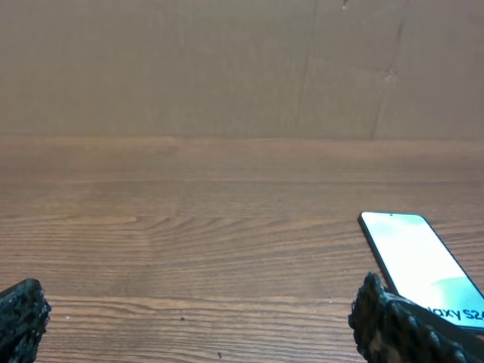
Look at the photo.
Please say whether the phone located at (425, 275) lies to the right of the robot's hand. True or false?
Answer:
true
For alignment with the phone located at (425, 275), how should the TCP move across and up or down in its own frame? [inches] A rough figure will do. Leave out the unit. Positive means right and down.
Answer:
(8, 6)
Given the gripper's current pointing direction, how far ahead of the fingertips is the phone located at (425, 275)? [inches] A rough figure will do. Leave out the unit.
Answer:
7
